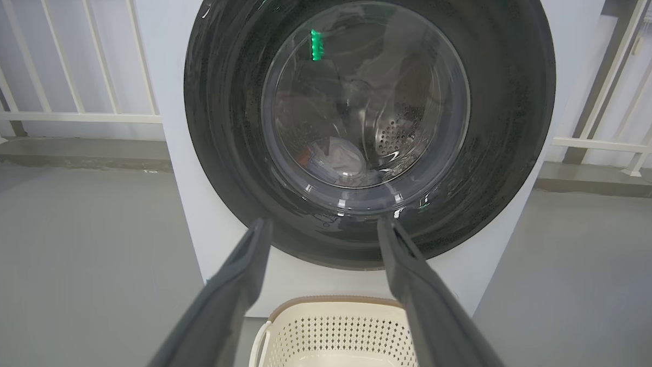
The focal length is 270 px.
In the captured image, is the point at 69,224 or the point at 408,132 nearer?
the point at 408,132

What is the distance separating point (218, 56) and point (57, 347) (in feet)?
2.07

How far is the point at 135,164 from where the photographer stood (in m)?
1.00

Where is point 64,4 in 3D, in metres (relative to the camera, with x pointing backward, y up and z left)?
(-0.874, 0.627, 0.916)

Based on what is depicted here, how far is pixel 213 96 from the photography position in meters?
0.32

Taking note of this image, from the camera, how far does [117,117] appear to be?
106.5cm

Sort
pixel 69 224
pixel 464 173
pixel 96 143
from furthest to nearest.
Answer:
pixel 96 143
pixel 69 224
pixel 464 173

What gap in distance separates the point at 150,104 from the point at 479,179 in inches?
45.71

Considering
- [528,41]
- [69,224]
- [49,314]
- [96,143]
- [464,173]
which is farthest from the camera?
[96,143]

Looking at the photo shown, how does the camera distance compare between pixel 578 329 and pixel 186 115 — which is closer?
pixel 186 115

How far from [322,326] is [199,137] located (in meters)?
0.40

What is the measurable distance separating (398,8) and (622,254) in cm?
104.4

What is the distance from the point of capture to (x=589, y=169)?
3.422 ft

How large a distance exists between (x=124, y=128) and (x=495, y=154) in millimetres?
1334

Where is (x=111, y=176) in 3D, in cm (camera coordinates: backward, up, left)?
(-102.0, 2.6, 82.8)

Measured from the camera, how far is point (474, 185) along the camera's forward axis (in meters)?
0.36

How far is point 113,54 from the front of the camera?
955mm

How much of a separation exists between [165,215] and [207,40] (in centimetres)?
70.9

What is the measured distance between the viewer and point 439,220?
1.291 feet

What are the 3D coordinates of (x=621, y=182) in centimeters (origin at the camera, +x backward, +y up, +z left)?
(-95.0, 0.2, -115.3)

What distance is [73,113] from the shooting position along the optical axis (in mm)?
1074

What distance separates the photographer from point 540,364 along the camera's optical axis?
1.588 feet
